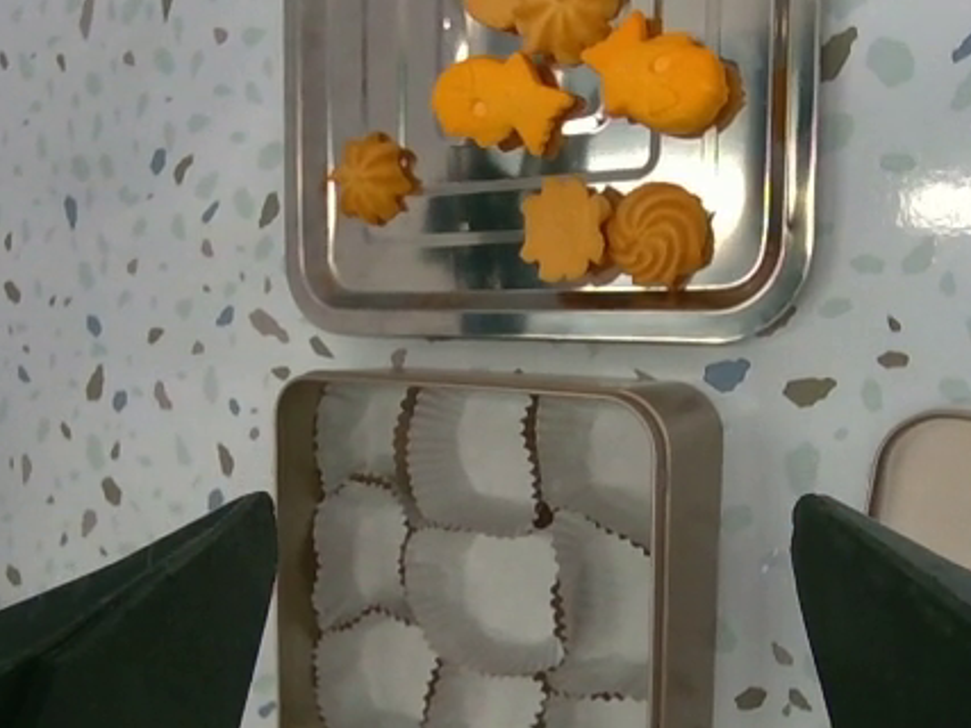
How far does the camera sit from the square tin near (687, 597)? Answer in millimetres. -> 325
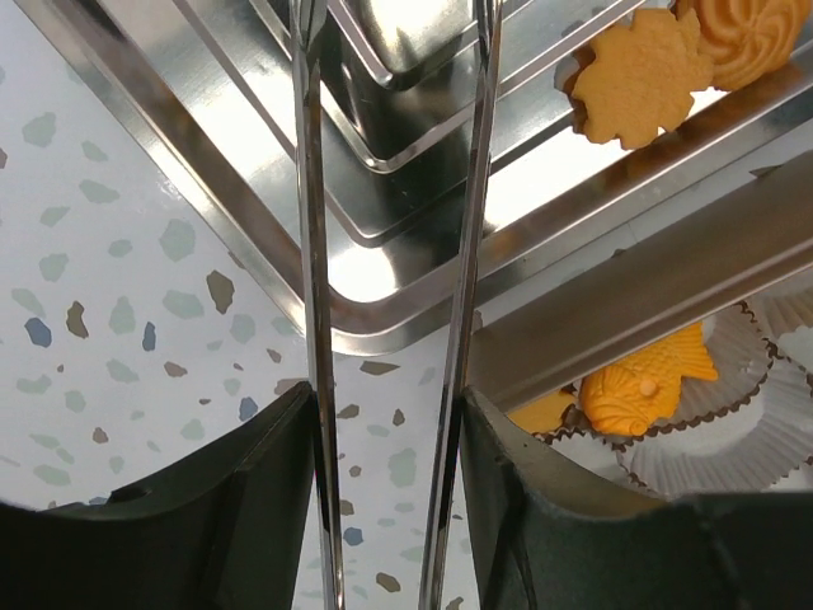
How far does the camera sit from the steel tray near (381, 216)? Answer in millimetres. -> 202
